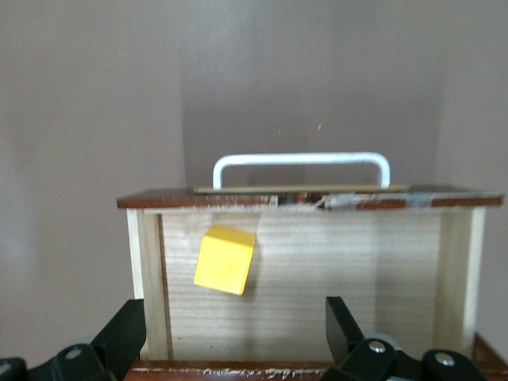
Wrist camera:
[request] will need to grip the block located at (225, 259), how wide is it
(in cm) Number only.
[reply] 5
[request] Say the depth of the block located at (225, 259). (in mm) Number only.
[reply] 289
